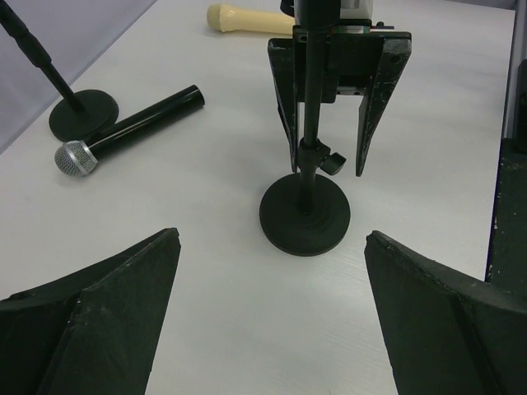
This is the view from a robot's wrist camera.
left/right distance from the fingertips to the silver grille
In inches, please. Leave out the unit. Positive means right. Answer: -10.4
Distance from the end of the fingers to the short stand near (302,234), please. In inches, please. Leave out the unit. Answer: 9.6
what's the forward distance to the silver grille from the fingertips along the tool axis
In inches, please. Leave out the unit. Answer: 9.3
